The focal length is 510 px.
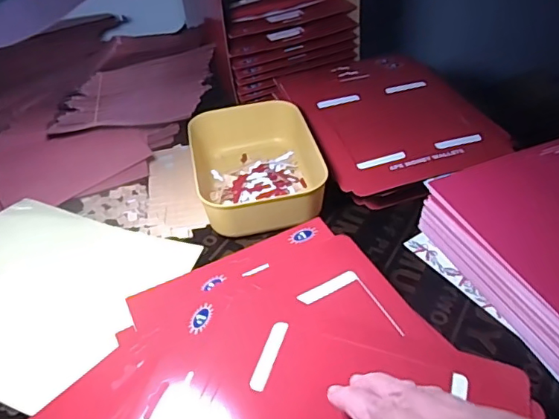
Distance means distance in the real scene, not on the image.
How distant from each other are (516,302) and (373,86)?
0.410 metres

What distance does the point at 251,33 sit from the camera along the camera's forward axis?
716 millimetres

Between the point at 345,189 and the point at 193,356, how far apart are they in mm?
253

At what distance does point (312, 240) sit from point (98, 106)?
34.4 cm

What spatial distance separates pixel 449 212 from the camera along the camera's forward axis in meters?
0.435

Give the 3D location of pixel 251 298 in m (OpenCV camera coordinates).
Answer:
(-0.023, 0.074, 0.428)

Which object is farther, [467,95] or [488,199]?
[467,95]

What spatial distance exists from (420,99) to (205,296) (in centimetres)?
42.0

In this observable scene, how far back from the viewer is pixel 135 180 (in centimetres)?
63.8

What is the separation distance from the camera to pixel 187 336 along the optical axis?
0.404m

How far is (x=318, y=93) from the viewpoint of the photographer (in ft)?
2.295

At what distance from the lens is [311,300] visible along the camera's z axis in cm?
43.0

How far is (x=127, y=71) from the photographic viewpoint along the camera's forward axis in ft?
2.222

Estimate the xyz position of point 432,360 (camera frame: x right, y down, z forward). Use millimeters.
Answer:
(113, 111, 379)

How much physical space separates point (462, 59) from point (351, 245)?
1017 mm

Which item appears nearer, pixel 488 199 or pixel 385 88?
pixel 488 199

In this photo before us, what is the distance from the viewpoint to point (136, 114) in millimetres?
666

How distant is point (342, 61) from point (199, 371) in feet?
1.868

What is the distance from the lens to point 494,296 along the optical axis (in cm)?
40.3

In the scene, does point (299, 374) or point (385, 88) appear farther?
point (385, 88)

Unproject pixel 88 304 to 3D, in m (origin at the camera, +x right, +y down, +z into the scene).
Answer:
(-0.187, 0.093, 0.508)

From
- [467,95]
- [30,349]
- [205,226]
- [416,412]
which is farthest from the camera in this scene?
[467,95]

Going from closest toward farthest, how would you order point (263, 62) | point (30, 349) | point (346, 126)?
point (30, 349), point (346, 126), point (263, 62)
